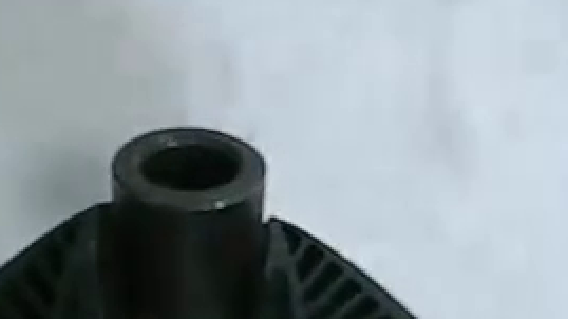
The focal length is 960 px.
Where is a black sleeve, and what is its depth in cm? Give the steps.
Pixel: (186, 309)
Opposite edges: (104, 268), (262, 287)
Size in pixels = √((262 - 104)² + (287 - 268)²) = 159 px
Actual size ≈ 2.1 cm
Distance = focal length × actual size / size in pixels = 960 × 2.1 / 159 = 12.7 cm
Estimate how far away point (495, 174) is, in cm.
14.7
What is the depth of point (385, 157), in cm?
14.6
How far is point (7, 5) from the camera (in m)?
0.140
